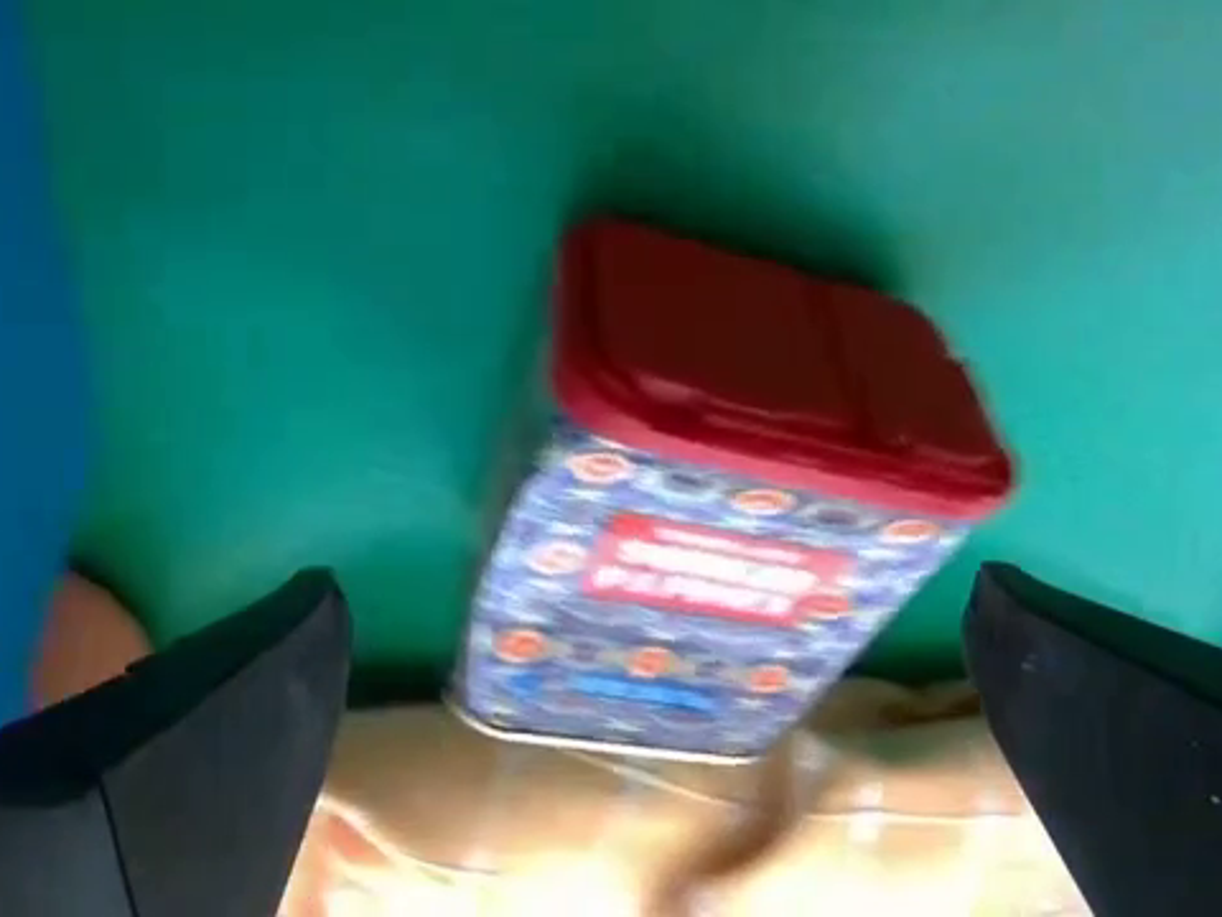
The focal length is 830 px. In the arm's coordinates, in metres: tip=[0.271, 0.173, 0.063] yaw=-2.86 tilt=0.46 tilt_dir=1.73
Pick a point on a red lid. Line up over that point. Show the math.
Red lid: at (757, 370)
Where the gripper would land: (656, 555)
Error right in the image: about 0.012 m
Error up in the image: about 0.021 m
Image right, in the arm's axes = (cos(yaw), sin(yaw)) = (cos(-2.86), sin(-2.86)) = (-0.961, -0.278)
Image up, in the arm's axes = (-sin(yaw), cos(yaw)) = (0.278, -0.961)
Move = error right * image right + error up * image up = 0.012 * (-0.961, -0.278) + 0.021 * (0.278, -0.961) = (-0.006, -0.024) m
Target = tip + move = (0.271, 0.173) + (-0.006, -0.024) = (0.265, 0.149) m
Length of the move = sqrt((-0.006)^2 + (-0.024)^2) = 0.025 m
Lined up to begin with (within 0.02 m)? 0.025 >= 0.02, so no
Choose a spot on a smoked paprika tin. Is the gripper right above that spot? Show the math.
Smoked paprika tin: at (767, 469)
Where the gripper would land: (656, 555)
Error right in the image: about 0.013 m
Error up in the image: about 0.016 m
Image right, in the arm's axes = (cos(yaw), sin(yaw)) = (cos(-2.86), sin(-2.86)) = (-0.961, -0.278)
Image up, in the arm's axes = (-sin(yaw), cos(yaw)) = (0.278, -0.961)
Move = error right * image right + error up * image up = 0.013 * (-0.961, -0.278) + 0.016 * (0.278, -0.961) = (-0.008, -0.019) m
Target = tip + move = (0.271, 0.173) + (-0.008, -0.019) = (0.263, 0.154) m
Length of the move = sqrt((-0.008)^2 + (-0.019)^2) = 0.021 m
Lined up (within 0.02 m)? 0.021 >= 0.02, so no
